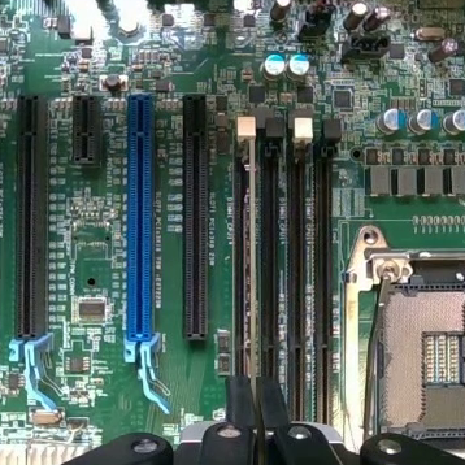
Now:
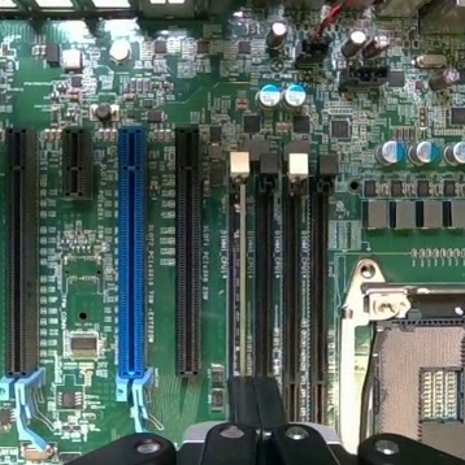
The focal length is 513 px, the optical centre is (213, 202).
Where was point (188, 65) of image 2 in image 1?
[195, 37]
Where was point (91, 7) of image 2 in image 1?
out of view
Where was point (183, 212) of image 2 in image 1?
[191, 178]
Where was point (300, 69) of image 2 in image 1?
[303, 41]
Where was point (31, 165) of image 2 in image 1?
[42, 132]
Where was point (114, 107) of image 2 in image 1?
[123, 77]
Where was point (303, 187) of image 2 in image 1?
[307, 154]
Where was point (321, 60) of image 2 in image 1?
[323, 33]
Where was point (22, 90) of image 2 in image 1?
[33, 61]
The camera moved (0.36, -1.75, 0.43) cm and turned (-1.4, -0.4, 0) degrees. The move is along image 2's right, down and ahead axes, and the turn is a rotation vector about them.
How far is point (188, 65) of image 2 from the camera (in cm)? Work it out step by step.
In image 1: (195, 37)
Lens distortion: small
Corrected for the turn = (195, 37) rotated by (1.4, 0.4, 0) degrees = (198, 23)
Parallax in y = 23 − 65 = -42 px
Pixels from centre = 23 − 202 = -179 px
Depth = (focal length × move down − pixels from centre × move ahead) ÷ parallax = (513 × (-1.75) − (-179) × 0.43) ÷ (-42) = (-897.75 − (-76.97)) ÷ (-42) = -820.78 ÷ (-42) = 19.5 cm
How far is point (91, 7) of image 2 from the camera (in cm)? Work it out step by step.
In image 1: out of view, so can't triangulate
Estimated depth ≈ 18.5 cm
